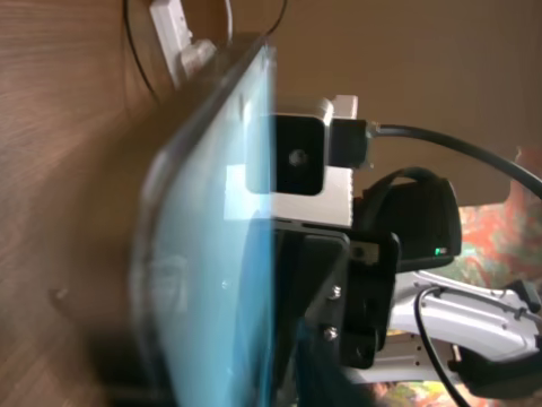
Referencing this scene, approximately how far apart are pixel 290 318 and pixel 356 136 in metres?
0.083

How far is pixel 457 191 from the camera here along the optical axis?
37.57 inches

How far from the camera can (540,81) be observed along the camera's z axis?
0.815 m

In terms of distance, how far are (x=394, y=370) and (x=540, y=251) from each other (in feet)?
8.680

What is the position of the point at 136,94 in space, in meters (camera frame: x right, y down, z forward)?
(-0.144, -0.116, 0.386)

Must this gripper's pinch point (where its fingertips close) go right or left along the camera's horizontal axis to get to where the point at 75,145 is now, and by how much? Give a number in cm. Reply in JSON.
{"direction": "left", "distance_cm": 15.4}

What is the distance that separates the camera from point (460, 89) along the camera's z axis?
840 millimetres

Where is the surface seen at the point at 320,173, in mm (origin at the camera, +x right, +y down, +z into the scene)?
(23, -14, 172)

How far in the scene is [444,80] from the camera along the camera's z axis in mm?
835

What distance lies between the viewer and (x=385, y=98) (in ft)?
2.851

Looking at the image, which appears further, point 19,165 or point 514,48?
point 514,48

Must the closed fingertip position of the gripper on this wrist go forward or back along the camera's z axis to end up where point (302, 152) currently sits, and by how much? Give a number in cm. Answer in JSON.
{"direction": "forward", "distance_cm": 7.2}

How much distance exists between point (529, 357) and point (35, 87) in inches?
19.69

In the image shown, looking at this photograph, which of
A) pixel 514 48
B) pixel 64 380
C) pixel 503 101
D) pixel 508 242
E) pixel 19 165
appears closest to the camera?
pixel 19 165

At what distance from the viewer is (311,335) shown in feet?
0.267

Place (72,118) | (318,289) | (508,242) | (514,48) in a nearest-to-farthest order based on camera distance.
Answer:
1. (318,289)
2. (72,118)
3. (514,48)
4. (508,242)

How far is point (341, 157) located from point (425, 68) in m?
0.783

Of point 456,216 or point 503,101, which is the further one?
point 503,101

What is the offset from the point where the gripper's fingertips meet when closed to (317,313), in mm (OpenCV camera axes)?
(22, 9, 50)

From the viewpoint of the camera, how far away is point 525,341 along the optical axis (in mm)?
368

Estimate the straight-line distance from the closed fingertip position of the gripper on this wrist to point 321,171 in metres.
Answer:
0.094

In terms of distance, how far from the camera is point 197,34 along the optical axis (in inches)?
22.87

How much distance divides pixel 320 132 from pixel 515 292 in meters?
0.350

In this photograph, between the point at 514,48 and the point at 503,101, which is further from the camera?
the point at 503,101

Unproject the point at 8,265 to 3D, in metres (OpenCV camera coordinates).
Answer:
(-0.165, 0.039, 0.223)

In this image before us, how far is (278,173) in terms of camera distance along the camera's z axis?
17.5 cm
